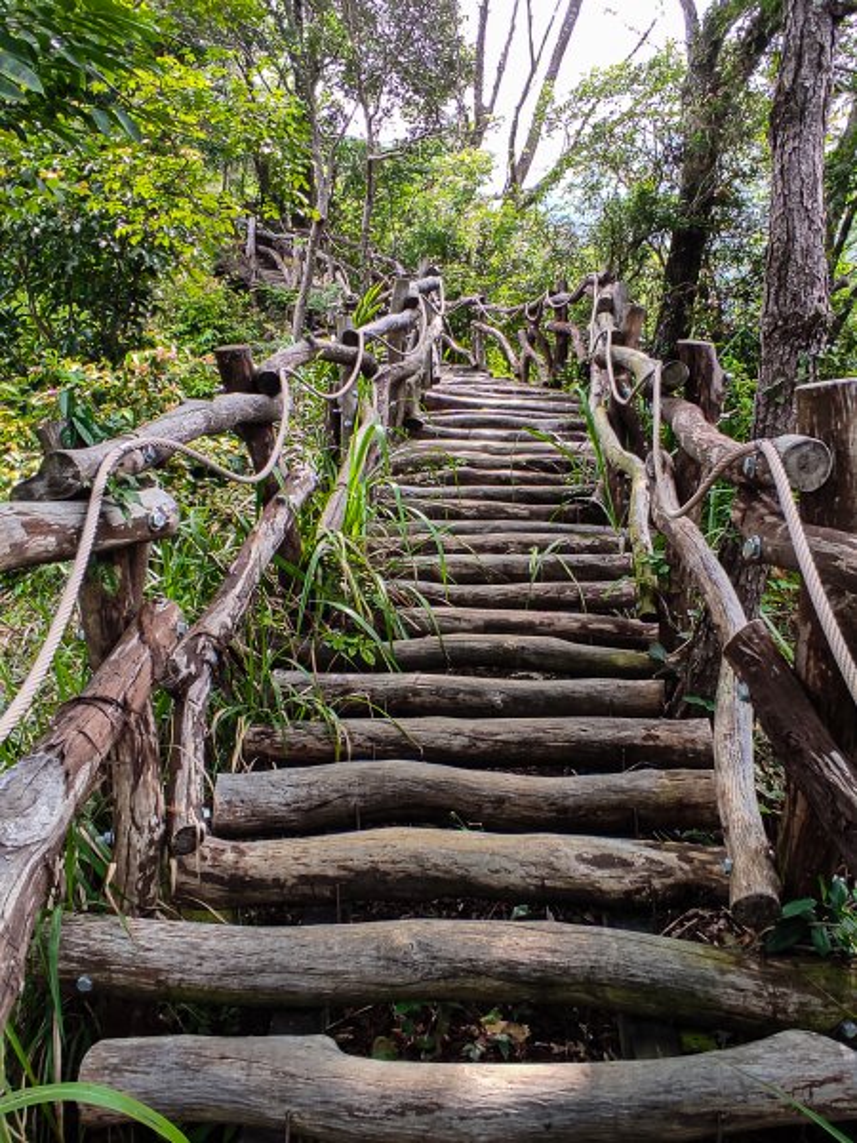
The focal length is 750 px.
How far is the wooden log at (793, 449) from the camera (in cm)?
155.5
